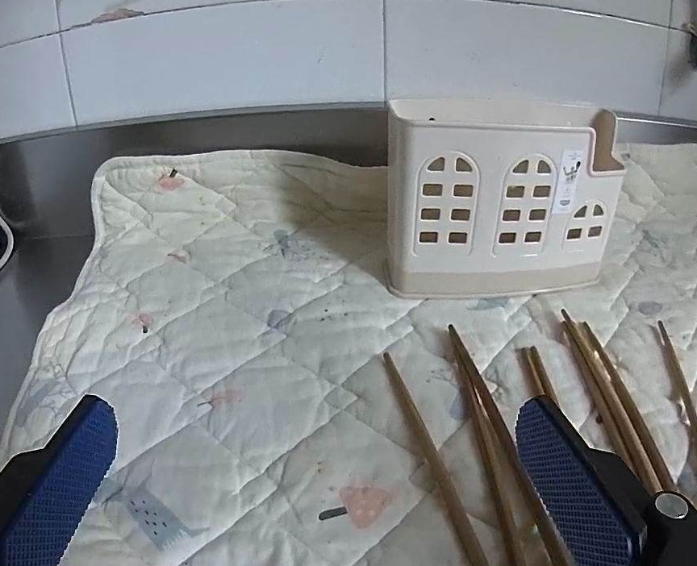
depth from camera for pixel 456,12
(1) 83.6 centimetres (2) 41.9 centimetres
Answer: 2
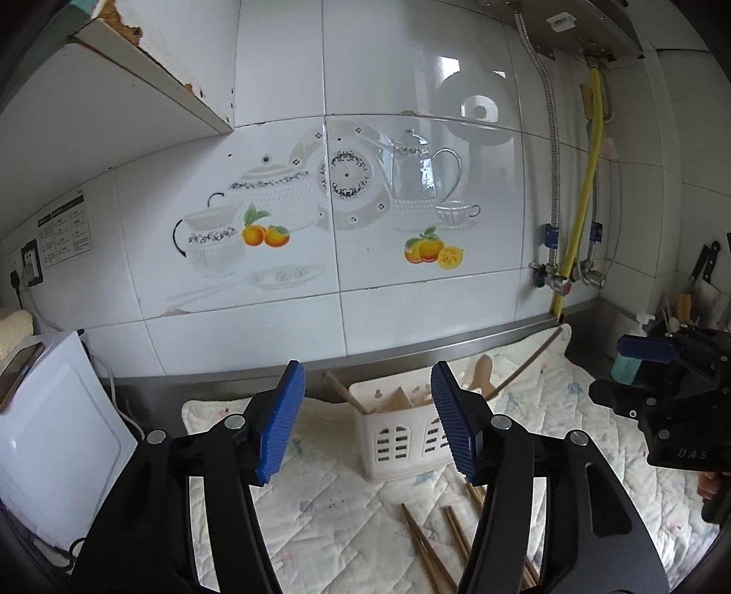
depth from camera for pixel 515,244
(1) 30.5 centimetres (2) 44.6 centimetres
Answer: 2
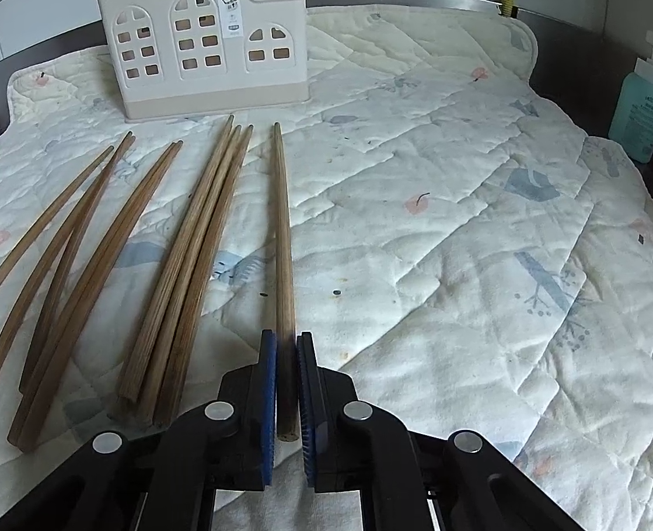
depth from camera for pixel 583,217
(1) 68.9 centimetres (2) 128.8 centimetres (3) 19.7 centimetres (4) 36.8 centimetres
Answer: 3
